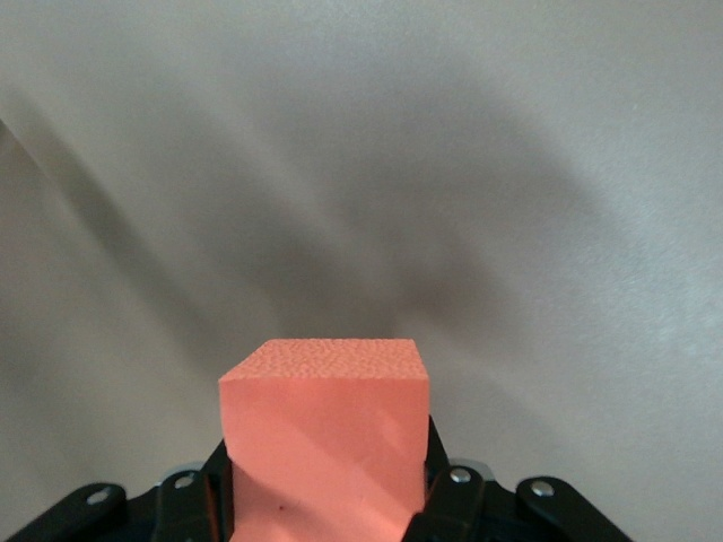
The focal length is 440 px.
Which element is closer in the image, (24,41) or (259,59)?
(259,59)

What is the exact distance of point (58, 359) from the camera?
1.106 feet

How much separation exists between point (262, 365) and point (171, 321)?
0.184 m

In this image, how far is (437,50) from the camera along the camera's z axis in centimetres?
20.9

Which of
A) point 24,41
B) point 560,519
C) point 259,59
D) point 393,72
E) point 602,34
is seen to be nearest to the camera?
point 560,519

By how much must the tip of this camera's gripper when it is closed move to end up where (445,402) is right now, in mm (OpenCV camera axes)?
(54, 10, 70)

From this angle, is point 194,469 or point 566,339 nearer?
point 194,469

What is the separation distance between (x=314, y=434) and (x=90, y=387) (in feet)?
0.948

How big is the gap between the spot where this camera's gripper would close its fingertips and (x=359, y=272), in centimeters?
9.7

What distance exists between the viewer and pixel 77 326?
0.324 metres

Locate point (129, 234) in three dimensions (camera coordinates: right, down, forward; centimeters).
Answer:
(-15.8, -2.6, 29.3)

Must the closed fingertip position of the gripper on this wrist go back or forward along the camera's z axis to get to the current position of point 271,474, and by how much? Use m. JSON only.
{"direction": "back", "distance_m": 0.043}

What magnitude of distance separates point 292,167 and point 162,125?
0.096m

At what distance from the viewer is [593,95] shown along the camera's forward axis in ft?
0.624

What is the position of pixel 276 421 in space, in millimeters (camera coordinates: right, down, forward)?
(-24, 41, 119)

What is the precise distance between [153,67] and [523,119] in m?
0.222

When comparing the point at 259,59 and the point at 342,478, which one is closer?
the point at 342,478

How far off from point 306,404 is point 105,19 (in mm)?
292

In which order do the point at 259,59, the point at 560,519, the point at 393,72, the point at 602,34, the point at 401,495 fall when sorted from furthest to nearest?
the point at 259,59 > the point at 393,72 > the point at 602,34 > the point at 401,495 > the point at 560,519

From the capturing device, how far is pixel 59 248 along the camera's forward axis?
319mm

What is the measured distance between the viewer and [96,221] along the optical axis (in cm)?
30.2

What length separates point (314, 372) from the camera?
4.94 inches

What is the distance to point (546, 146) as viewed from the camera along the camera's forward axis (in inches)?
7.85

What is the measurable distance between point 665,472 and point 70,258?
0.387 meters

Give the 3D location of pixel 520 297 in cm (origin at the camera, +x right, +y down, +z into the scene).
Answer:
(7.6, 1.2, 21.3)

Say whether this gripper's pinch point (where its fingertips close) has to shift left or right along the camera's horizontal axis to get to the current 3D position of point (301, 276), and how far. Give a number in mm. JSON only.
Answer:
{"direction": "left", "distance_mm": 25}

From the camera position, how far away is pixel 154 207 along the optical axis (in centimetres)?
28.2
